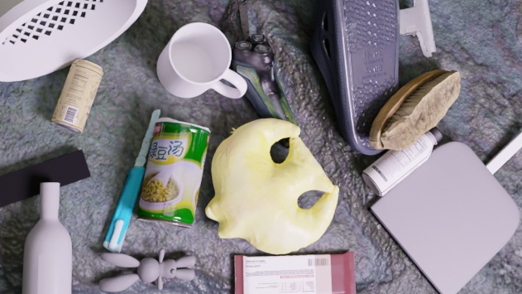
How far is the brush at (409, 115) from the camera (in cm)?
98.9
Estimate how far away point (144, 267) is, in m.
0.87
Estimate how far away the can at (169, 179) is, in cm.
89.6
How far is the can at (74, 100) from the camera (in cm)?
89.3
